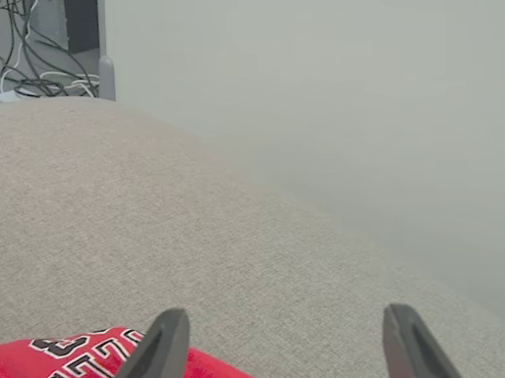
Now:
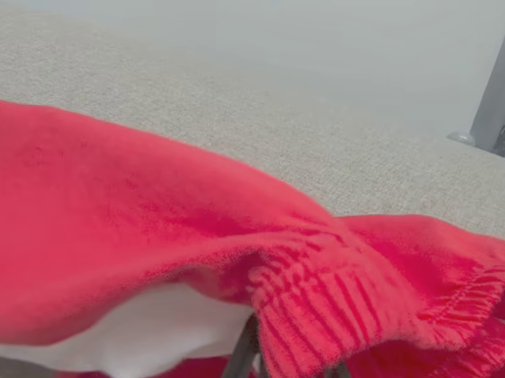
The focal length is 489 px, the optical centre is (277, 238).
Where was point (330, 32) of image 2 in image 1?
[439, 189]
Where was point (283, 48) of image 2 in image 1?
[386, 190]
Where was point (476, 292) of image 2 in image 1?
out of view
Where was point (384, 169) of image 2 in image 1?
out of view
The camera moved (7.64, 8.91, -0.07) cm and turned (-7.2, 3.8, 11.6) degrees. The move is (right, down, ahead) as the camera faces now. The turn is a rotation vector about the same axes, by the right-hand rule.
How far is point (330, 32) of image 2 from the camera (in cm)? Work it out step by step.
In image 1: (439, 189)
Lens distortion: small
Corrected for the turn = (439, 189) rotated by (7.2, -3.8, -11.6) degrees = (388, 99)
Disparity in y = 99 - 32 = 67 px
Pixels from centre = 99 - 238 = -139 px
Depth = (focal length · move down - pixels from centre · move ahead) / disparity = (489 · 8.91 - (-139) · (-0.07)) / 67 = (4356.99 - 9.73) / 67 = 4347.26 / 67 = 64.9 cm
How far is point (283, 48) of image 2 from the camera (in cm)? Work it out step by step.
In image 1: (386, 190)
Lens distortion: small
Corrected for the turn = (386, 190) rotated by (7.2, -3.8, -11.6) degrees = (336, 110)
Disparity in y = 110 - 48 = 62 px
Pixels from centre = 110 - 238 = -128 px
Depth = (focal length · move down - pixels from centre · move ahead) / disparity = (489 · 8.91 - (-128) · (-0.07)) / 62 = (4356.99 - 8.96) / 62 = 4348.03 / 62 = 70.1 cm
